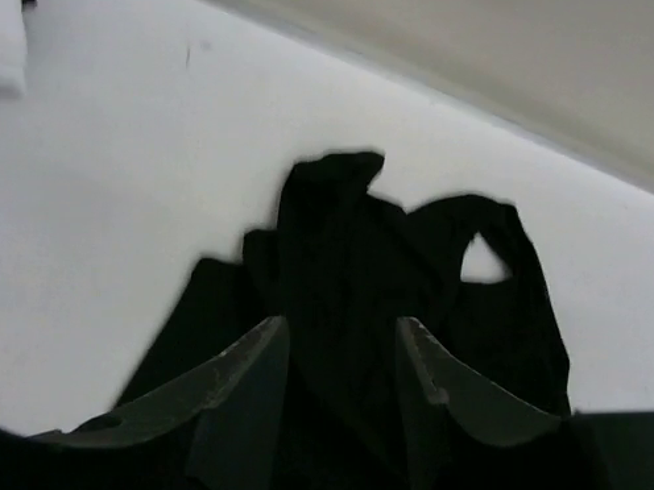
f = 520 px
The real-world distance between the point at (253, 445) and the point at (269, 323) is approximately 3.8 centimeters.
The camera sees the point at (41, 16) at a depth of 39.2 centimeters.
Seen from the camera, of the point at (545, 323) and the point at (253, 445) the further one is the point at (545, 323).
Of the point at (357, 394) and the point at (543, 203), the one nearer the lens is the point at (357, 394).
The camera sees the point at (269, 323) at a depth of 13.9 centimeters.
As far as I can tell, the point at (259, 344) is 12.0 centimeters from the camera.
